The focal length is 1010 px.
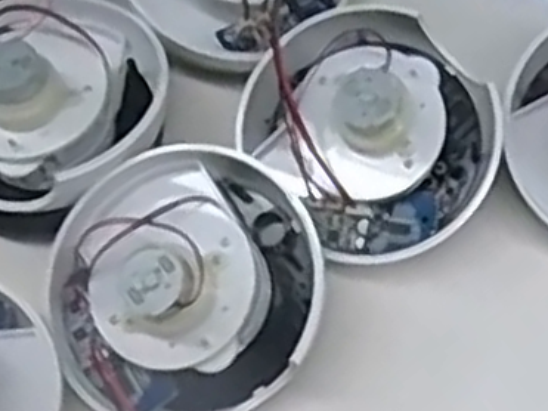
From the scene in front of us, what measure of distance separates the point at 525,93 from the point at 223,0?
0.454 ft

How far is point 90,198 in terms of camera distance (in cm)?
40.4

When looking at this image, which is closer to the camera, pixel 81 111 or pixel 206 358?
pixel 206 358

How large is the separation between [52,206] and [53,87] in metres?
0.05

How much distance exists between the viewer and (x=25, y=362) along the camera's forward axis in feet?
1.29

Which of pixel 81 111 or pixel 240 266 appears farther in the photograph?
pixel 81 111

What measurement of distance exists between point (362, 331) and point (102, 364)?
100 millimetres

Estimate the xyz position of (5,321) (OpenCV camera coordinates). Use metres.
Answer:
(-0.101, 0.044, 0.397)

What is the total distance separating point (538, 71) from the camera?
0.42 meters

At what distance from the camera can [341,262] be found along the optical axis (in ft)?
1.33

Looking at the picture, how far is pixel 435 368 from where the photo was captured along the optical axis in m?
0.40

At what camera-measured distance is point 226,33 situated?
44.7cm

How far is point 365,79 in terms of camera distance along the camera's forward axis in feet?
1.25

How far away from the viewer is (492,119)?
1.358 ft

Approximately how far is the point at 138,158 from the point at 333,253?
0.09m

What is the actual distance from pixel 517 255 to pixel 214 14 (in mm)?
171

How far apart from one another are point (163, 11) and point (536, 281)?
203 millimetres

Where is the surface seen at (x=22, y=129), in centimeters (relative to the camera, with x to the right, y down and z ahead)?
(-9.7, -3.0, 40.5)

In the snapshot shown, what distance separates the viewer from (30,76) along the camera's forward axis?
15.49 inches

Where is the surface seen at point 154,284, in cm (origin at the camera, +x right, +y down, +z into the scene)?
(-4.0, 2.7, 35.1)
